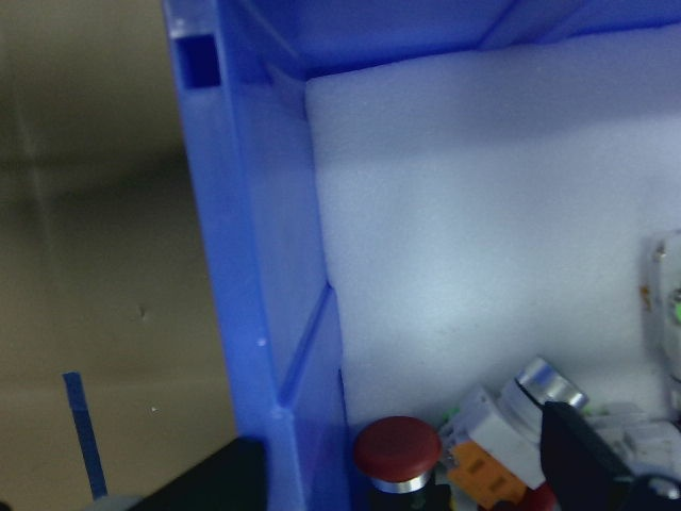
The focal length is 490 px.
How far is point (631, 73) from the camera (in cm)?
19.3
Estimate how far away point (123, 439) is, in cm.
25.1
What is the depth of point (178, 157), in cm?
22.5
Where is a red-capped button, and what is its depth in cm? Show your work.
Pixel: (398, 449)
Edge pixels: (353, 449), (441, 449)
Span in pixels = 441 − 353 = 88 px
Real span ≈ 3.7 cm
Depth = focal length × real span ÷ span in pixels = 490 × 3.7 ÷ 88 = 20.6 cm
